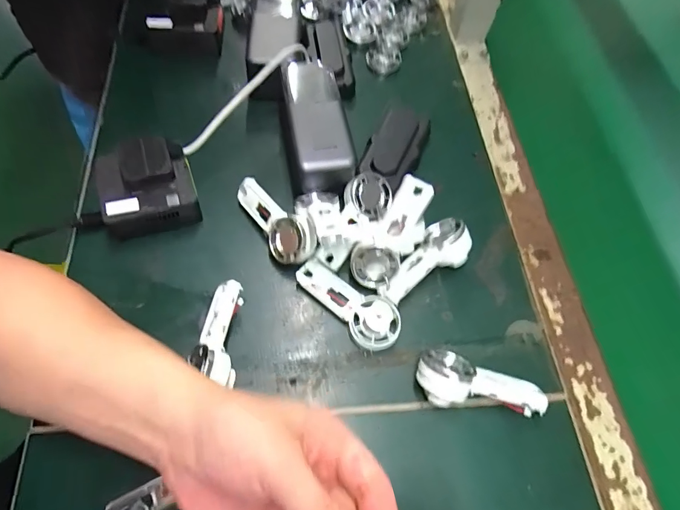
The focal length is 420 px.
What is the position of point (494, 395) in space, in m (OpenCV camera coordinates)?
(0.111, 0.101, 0.310)

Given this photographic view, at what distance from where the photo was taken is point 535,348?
1.173ft

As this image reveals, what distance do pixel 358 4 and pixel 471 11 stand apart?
0.14 metres

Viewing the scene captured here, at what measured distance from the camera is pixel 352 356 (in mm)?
337

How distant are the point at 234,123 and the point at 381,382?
300 millimetres

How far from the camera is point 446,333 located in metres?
0.36

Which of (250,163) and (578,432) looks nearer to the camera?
(578,432)

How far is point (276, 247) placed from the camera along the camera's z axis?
35.7 cm

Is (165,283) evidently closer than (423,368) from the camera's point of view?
No

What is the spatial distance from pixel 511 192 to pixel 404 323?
0.18 m

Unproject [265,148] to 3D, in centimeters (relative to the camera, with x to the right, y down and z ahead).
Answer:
(-8.1, -11.3, 44.6)

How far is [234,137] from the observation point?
1.438ft

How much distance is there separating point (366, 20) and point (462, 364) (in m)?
0.43

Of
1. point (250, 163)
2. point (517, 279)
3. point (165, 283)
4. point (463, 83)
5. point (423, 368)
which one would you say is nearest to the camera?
point (423, 368)

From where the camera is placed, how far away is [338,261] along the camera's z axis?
0.36m

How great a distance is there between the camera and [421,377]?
311mm

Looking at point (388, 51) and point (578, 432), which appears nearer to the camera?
point (578, 432)

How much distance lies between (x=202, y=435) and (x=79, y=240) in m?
0.24

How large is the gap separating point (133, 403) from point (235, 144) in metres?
0.29

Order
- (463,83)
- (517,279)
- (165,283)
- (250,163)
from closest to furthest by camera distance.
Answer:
(165,283), (517,279), (250,163), (463,83)

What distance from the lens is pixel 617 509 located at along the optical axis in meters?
0.31

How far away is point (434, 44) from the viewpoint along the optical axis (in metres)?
0.52

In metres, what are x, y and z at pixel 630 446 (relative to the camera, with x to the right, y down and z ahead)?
(0.217, 0.144, 0.329)
